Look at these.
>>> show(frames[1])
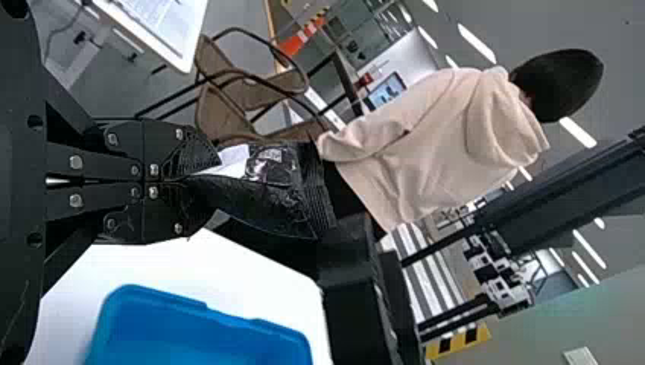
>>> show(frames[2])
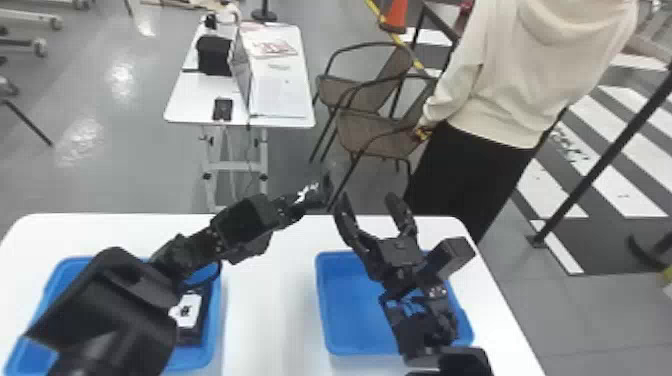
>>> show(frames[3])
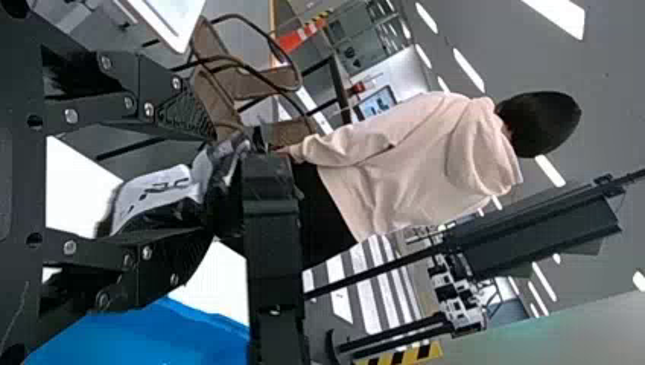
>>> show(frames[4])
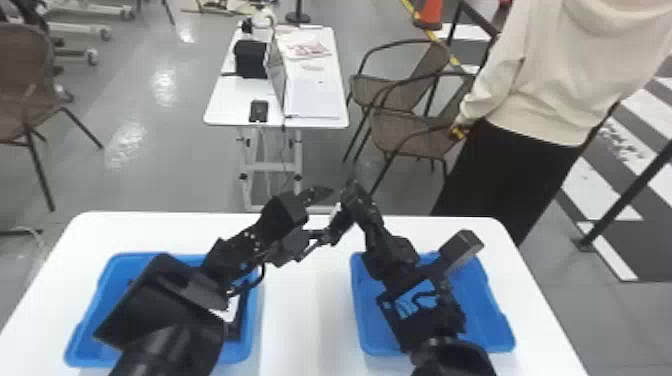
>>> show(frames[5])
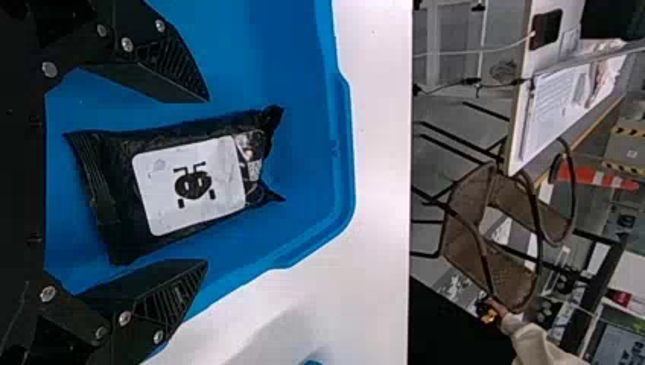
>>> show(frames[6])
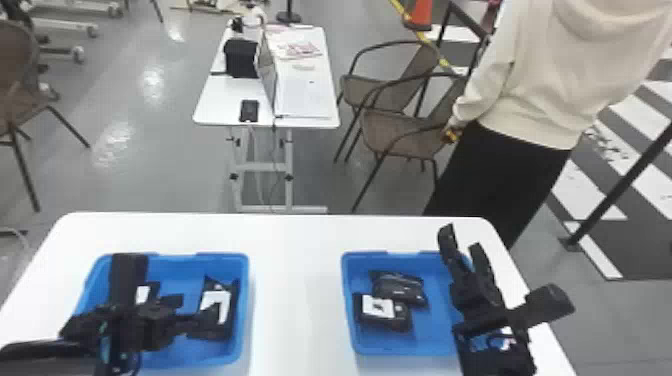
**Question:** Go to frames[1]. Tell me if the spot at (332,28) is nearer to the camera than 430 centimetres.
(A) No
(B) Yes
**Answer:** (A)

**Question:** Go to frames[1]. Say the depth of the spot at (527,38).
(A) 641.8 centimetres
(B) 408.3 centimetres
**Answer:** (B)

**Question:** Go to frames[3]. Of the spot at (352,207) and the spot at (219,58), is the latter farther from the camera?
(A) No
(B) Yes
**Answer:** (B)

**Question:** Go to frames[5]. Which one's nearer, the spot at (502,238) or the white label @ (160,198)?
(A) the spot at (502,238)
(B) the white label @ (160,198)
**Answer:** (B)

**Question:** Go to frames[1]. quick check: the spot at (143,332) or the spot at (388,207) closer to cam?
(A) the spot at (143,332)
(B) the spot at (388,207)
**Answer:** (A)

